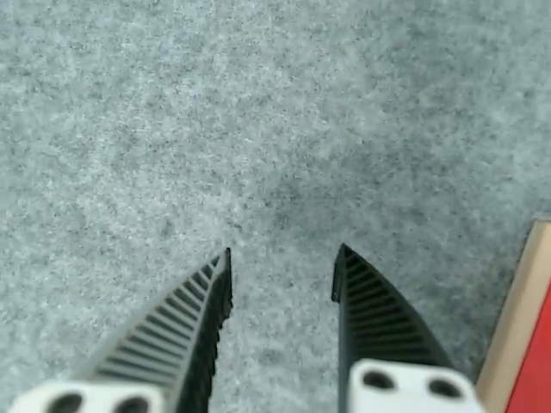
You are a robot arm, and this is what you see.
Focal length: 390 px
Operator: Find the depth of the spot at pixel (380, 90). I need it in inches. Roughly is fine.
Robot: 6 inches
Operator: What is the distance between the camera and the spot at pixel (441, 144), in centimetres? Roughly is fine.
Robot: 16 centimetres
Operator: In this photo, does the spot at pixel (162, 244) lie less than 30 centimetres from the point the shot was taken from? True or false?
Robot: true
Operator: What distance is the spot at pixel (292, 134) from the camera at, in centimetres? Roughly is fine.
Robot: 16 centimetres
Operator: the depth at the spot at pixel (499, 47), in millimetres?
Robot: 157 millimetres
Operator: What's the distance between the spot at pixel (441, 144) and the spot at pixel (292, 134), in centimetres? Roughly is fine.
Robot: 6 centimetres
